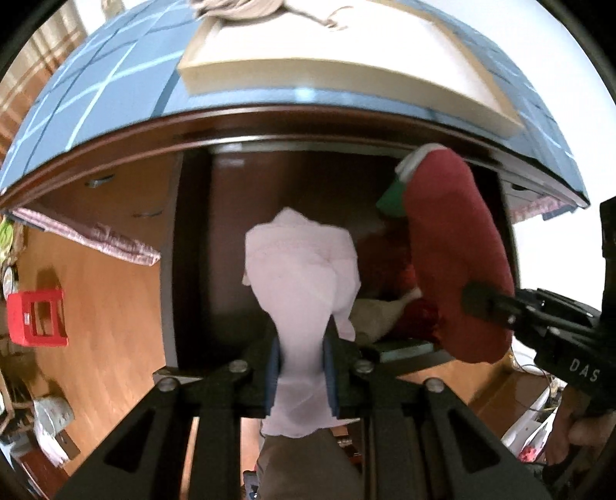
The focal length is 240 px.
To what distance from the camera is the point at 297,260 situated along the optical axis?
0.13 meters

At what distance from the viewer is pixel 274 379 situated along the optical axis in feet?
0.30

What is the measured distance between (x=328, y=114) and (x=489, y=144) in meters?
0.16

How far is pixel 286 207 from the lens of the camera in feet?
0.91

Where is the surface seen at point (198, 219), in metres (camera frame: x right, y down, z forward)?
(-0.119, -0.048, 0.249)

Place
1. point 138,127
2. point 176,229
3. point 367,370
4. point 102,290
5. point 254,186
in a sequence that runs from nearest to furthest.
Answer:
point 367,370 → point 138,127 → point 176,229 → point 254,186 → point 102,290

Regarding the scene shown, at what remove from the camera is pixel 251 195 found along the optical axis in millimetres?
276

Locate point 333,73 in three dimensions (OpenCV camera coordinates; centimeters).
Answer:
(1.8, -11.5, 11.2)

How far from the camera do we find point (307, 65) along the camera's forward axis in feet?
0.35

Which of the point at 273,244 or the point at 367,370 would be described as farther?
the point at 273,244

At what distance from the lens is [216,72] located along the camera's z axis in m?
0.10

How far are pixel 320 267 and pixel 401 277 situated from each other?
0.625 ft

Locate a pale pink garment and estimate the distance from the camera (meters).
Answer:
(304, 265), 0.127 meters

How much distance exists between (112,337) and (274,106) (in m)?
1.18

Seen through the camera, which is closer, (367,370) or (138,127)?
(367,370)

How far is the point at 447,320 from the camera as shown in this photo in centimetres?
15.6

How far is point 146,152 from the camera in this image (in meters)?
0.15

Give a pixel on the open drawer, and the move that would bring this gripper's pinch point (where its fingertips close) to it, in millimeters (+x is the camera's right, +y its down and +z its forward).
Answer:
[231, 239], offset (-83, -61, 137)

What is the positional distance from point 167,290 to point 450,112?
0.930 feet
